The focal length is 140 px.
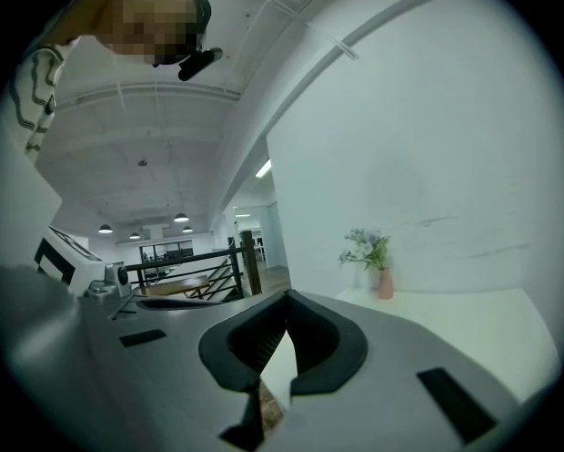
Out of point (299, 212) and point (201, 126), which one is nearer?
point (299, 212)

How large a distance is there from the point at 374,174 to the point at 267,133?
1169 millimetres

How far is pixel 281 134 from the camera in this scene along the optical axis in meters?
1.062

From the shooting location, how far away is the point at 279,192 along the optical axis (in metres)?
1.173

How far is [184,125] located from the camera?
2.155 meters

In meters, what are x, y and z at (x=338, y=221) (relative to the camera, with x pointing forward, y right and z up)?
(0.713, 0.310, 0.022)

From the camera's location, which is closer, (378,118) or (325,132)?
(378,118)

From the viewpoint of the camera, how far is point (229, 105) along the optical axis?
6.665ft

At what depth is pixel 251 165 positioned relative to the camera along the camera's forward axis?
185.3 cm

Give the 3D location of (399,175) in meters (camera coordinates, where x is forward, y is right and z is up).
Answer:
(0.429, 0.473, 0.203)

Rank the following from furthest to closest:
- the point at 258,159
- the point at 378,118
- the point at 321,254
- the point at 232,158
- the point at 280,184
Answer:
the point at 232,158, the point at 258,159, the point at 280,184, the point at 321,254, the point at 378,118

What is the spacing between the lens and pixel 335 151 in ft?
2.196

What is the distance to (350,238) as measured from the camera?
1.857 ft

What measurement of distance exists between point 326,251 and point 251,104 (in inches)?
75.40

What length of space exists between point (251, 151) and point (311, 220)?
121.7 centimetres

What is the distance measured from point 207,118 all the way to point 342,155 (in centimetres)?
303.5

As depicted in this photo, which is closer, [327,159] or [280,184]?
[327,159]

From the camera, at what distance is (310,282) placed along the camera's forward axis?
0.950 metres

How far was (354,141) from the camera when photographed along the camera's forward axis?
56.9 centimetres

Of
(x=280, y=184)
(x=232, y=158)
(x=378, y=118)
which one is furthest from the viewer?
(x=232, y=158)

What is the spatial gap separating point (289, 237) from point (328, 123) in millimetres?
853

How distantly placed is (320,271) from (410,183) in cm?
69.5

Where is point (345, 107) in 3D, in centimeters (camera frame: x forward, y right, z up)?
(56.0, 33.8, 63.7)
